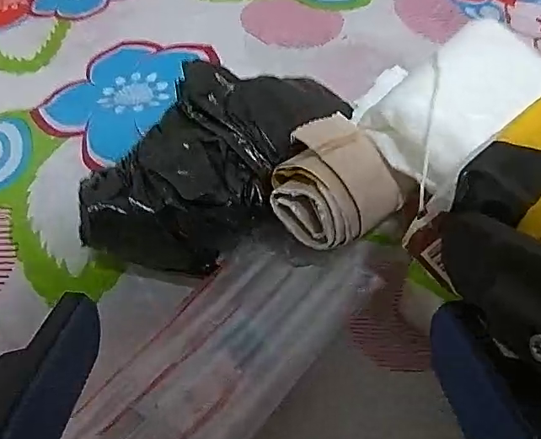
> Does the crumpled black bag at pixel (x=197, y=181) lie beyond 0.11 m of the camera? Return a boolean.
true
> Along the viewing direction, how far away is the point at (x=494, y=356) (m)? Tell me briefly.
Depth: 0.084 m.
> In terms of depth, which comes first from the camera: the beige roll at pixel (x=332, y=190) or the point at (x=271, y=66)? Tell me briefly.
The beige roll at pixel (x=332, y=190) is closer to the camera.
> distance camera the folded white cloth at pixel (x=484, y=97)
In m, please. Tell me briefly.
0.145 m or so.
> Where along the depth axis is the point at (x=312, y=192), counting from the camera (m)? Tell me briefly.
Maybe 0.134 m.
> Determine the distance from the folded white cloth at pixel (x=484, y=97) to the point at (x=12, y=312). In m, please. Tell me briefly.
Best guess: 0.161 m.
